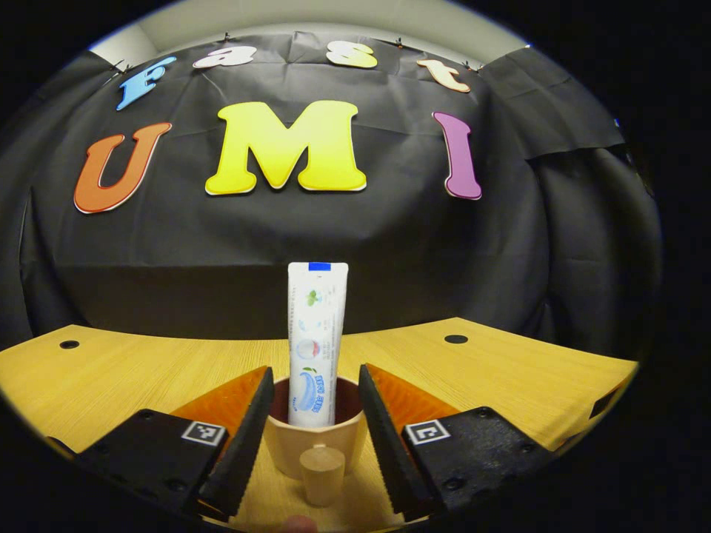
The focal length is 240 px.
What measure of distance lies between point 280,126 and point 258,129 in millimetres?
50

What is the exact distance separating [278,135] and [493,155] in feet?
2.044

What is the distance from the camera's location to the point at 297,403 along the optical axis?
4.68 inches

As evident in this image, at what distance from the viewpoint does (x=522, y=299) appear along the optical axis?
64.9cm

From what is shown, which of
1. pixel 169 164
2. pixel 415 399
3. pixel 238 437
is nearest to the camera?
pixel 238 437

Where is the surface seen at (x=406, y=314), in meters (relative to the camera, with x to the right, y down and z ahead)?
(0.121, 0.123, 0.529)

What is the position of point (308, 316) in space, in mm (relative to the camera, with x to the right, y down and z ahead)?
(-26, 32, 129)

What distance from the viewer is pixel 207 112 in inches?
15.36

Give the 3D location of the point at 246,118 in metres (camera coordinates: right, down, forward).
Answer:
(-0.237, -0.401, 0.412)

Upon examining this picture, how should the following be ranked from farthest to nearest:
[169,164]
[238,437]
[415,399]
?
[169,164] > [415,399] > [238,437]

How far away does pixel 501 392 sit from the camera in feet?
0.700

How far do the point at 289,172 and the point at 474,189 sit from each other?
1.538 feet

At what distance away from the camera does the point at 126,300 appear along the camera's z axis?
31.2 cm

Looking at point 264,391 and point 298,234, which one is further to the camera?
point 298,234

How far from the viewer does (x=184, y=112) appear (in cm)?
37.1

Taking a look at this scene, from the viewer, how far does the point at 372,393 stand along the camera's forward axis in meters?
0.104

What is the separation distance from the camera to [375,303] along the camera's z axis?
0.500 meters

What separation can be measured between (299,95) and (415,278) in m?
0.597

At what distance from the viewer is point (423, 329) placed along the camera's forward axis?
0.486 m

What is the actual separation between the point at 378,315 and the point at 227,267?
33.3cm

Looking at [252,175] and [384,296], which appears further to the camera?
[384,296]

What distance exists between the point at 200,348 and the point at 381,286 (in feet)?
1.254
